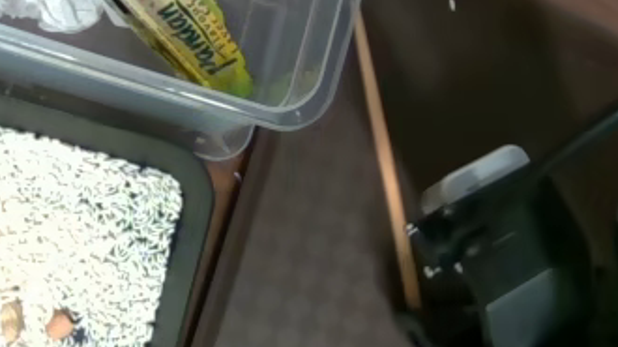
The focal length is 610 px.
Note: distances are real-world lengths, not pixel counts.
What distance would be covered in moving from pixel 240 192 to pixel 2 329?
0.445 feet

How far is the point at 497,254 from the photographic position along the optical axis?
23.6cm

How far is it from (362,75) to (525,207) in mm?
141

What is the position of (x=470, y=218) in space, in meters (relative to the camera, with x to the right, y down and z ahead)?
(0.060, 0.017, 0.235)

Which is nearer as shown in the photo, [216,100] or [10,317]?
[216,100]

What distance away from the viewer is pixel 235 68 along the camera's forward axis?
0.31 meters

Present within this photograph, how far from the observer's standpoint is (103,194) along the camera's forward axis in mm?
296

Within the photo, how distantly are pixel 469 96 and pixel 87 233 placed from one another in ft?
0.76

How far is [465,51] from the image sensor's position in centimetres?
37.7

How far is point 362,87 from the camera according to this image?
1.154 feet

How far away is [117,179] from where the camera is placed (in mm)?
299

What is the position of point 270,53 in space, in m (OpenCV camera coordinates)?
(-0.021, -0.062, 0.322)

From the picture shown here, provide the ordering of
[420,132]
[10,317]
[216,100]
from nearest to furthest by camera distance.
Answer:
[216,100] < [10,317] < [420,132]

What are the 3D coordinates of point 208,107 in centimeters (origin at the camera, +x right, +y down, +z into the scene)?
(-3.7, -2.3, 22.1)

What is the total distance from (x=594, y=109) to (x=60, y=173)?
0.33 metres

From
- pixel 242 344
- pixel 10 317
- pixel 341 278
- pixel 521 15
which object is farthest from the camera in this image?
pixel 521 15

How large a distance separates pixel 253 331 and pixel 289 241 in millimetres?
52

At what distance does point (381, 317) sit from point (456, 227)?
125mm

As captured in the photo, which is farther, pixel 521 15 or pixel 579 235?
pixel 521 15

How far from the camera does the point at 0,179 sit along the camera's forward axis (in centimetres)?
28.0

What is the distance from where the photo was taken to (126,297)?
0.29 meters

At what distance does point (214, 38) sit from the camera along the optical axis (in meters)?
0.31
